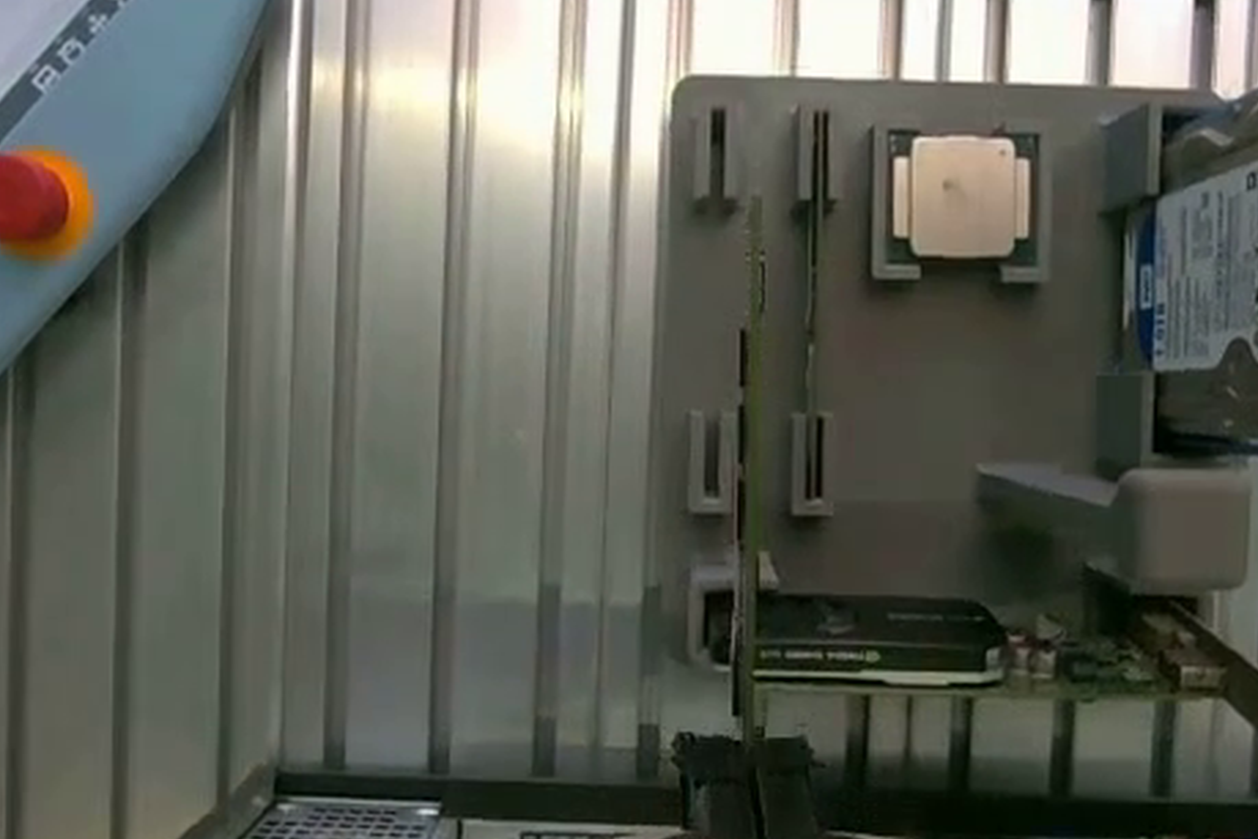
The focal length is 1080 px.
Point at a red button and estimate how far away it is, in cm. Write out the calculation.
Location: (17, 198)
Endpoints: (16, 154), (16, 239)
Size in pixels = 239 - 154 = 85 px
Physical size ≈ 2.7 cm
Depth = focal length * physical size / size in pixels = 1080 * 2.7 / 85 = 34.3 cm
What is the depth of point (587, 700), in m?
0.409
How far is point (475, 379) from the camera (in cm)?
40.5
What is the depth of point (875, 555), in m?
0.402
